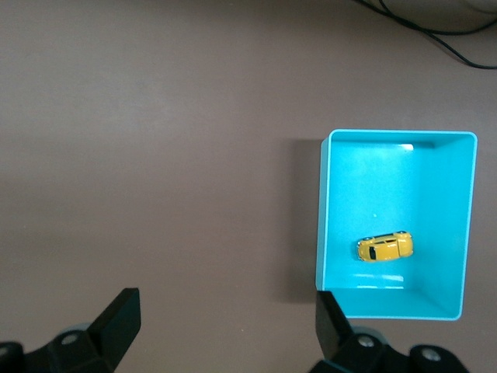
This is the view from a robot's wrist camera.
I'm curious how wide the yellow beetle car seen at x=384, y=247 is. Around 0.046 metres across.
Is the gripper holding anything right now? No, its black fingers are apart with nothing held between them.
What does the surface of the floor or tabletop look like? Plain greyish brown with a slight sheen
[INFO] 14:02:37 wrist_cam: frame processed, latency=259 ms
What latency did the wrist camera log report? The log reported a latency of 259 ms.
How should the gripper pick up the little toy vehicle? Grip it gently across its narrow sides and lift it straight up so it doesn't hit the walls around it.
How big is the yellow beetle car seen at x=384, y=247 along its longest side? Around 0.103 metres long.
